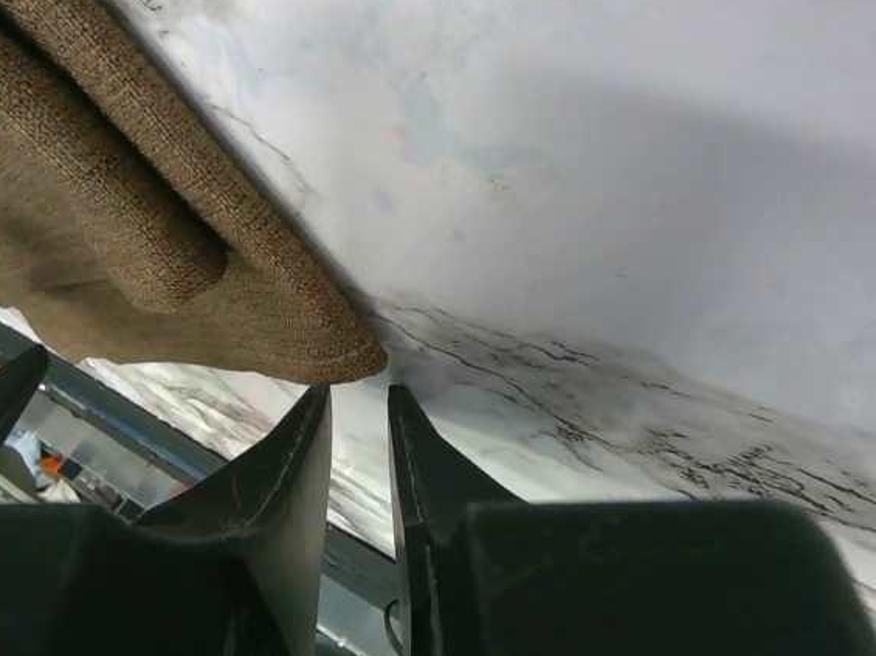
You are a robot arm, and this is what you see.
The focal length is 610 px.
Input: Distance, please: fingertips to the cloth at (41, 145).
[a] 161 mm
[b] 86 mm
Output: b
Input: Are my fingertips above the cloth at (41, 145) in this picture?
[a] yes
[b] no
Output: b
